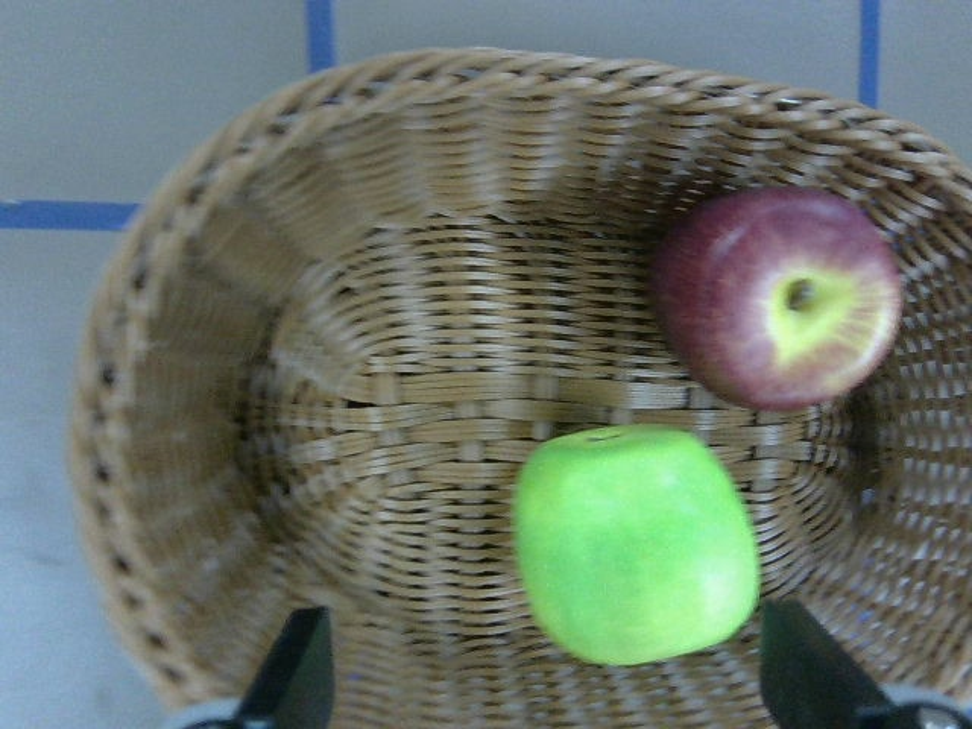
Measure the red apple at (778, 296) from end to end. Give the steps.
Real span ≈ 7.5 cm
Edge pixels: (759, 189), (798, 407)
Apparent span = √((798 - 759)² + (407 - 189)²) = 221 px
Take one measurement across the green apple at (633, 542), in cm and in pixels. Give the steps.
Real span ≈ 7.8 cm
Edge pixels: (517, 564), (749, 522)
Apparent span = √((749 - 517)² + (564 - 522)²) = 236 px
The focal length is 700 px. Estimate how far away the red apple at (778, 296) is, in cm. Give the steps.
Depth = focal length · real span / apparent span = 700 · 7.5 / 221 = 23.8 cm
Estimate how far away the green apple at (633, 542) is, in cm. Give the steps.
Depth = focal length · real span / apparent span = 700 · 7.8 / 236 = 23.1 cm
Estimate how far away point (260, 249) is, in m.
0.23
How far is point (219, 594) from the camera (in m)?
0.23
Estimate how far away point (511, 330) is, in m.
0.28
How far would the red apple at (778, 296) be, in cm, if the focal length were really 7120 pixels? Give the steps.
Depth = focal length · real span / apparent span = 7120 · 7.5 / 221 = 241.6 cm
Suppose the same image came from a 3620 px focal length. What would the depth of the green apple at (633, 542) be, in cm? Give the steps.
Depth = focal length · real span / apparent span = 3620 · 7.8 / 236 = 119.6 cm
